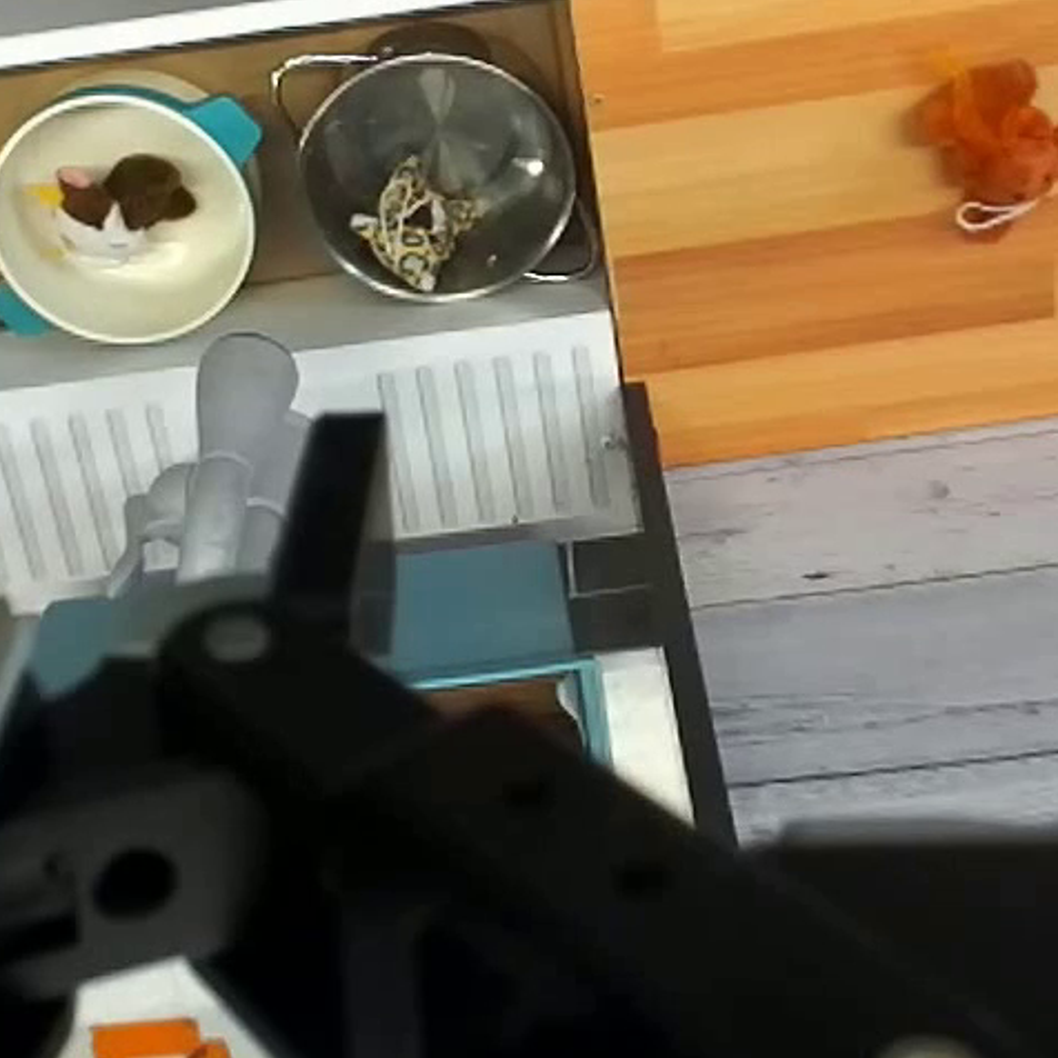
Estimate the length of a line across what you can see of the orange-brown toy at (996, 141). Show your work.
Real span ≈ 6.4 cm
Endpoints: (952, 77), (1039, 203)
Apparent span = √((1039 − 952)² + (203 − 77)²) = 153 px
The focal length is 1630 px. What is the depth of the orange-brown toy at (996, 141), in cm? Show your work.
Depth = focal length × real span ÷ apparent span = 1630 × 6.4 ÷ 153 = 68.2 cm
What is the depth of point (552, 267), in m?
0.77
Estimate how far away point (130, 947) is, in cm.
11.3
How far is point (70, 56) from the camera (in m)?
0.72
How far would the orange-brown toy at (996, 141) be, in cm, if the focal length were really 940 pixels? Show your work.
Depth = focal length × real span ÷ apparent span = 940 × 6.4 ÷ 153 = 39.3 cm
